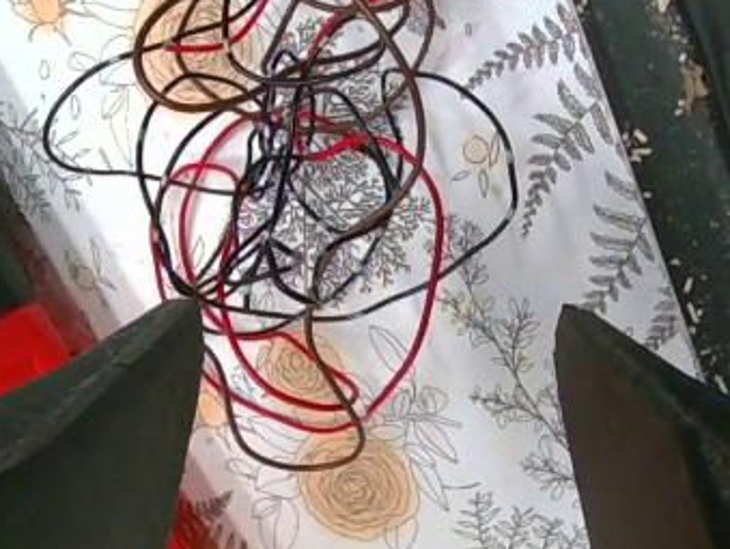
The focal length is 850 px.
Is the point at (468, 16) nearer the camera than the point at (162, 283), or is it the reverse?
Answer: point at (468, 16)
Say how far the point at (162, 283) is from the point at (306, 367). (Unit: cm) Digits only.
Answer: 5.5
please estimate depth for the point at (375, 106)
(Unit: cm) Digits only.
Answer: 24.1
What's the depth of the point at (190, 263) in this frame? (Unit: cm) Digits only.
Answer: 27.3
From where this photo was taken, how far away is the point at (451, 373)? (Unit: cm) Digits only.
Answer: 25.8
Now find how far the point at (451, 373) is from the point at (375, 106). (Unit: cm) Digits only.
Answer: 8.3
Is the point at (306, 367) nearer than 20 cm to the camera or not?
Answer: Nope.
